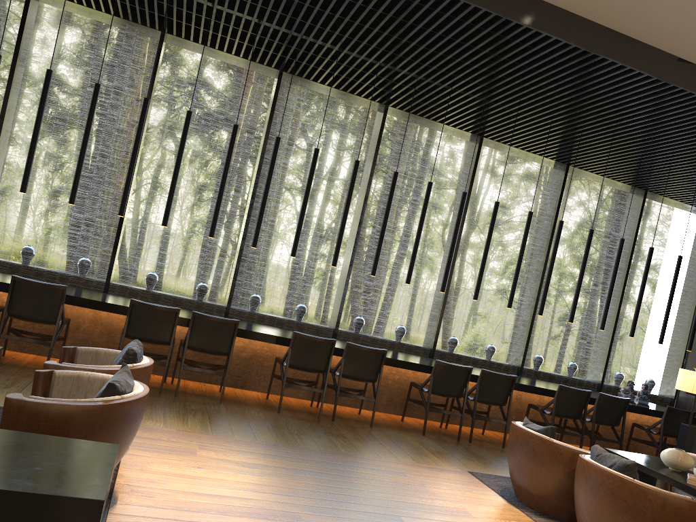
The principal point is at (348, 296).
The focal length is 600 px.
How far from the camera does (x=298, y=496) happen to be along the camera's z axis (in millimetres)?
3806

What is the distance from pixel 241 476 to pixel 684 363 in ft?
28.7

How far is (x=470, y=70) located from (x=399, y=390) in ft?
12.2

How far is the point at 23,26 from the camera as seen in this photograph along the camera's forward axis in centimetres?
695

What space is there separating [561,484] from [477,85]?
4509 millimetres

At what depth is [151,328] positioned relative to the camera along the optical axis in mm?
5719

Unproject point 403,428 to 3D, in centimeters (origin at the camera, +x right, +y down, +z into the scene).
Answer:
(61, 145, 661)

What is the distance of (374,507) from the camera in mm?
3923

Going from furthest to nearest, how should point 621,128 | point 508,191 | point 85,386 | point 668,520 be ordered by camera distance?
point 508,191, point 621,128, point 668,520, point 85,386

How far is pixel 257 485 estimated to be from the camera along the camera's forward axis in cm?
384

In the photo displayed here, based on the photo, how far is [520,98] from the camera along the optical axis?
22.7 feet

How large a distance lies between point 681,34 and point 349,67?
3533 millimetres

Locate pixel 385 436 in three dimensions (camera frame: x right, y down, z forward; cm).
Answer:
(38, 140, 603)

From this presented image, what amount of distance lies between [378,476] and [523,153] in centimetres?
604

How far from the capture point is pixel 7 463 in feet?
6.60

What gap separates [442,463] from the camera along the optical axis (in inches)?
215

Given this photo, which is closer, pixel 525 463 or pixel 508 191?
pixel 525 463

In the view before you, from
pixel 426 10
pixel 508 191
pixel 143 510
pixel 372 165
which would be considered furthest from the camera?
pixel 508 191

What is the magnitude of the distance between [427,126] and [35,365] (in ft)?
19.1

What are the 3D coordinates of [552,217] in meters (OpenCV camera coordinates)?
(3.12, -1.20, 9.15)

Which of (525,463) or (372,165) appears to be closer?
(525,463)

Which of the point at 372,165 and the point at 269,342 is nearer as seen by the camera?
the point at 269,342

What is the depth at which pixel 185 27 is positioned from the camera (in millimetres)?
7417
